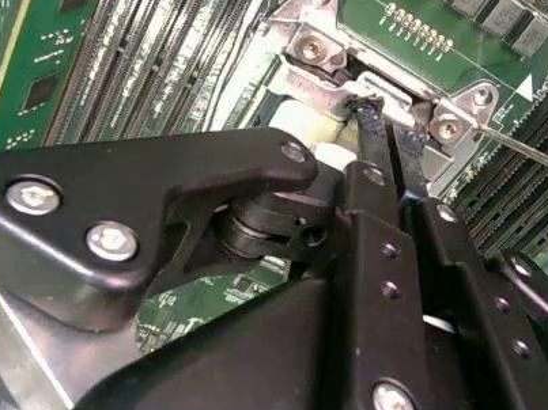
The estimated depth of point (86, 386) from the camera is 0.067 metres.
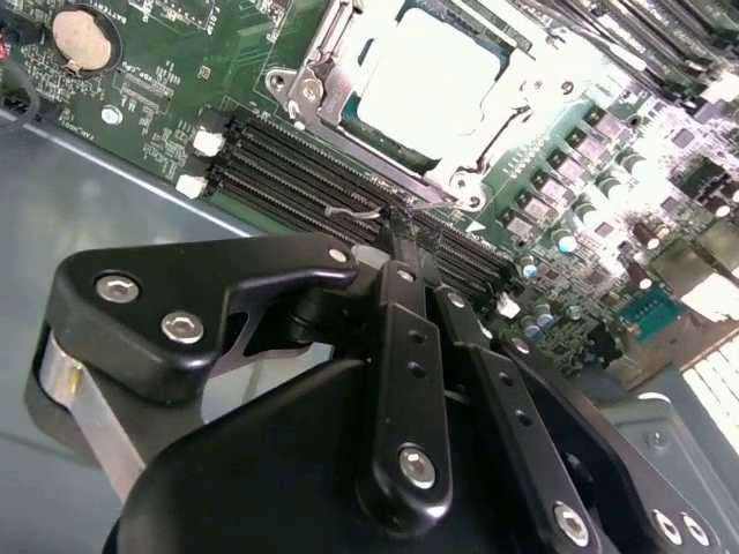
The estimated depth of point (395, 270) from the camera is 0.119 metres.
